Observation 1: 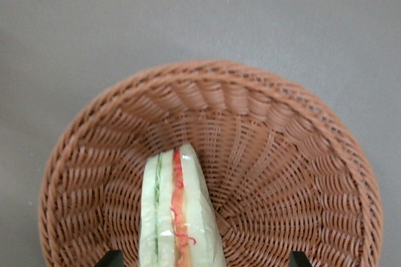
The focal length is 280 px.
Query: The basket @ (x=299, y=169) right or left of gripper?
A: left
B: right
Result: B: right
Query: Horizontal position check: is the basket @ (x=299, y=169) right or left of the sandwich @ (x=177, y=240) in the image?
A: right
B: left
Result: A: right
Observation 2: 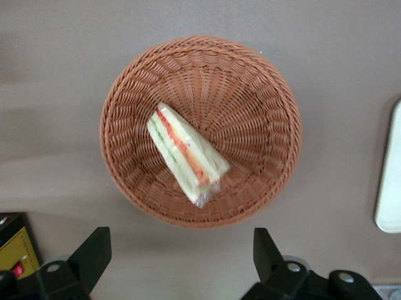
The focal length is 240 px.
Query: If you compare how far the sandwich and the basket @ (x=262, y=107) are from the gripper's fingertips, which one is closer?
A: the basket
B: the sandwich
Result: B: the sandwich
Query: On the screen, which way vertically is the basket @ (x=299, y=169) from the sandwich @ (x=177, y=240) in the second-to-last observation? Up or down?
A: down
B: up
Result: B: up
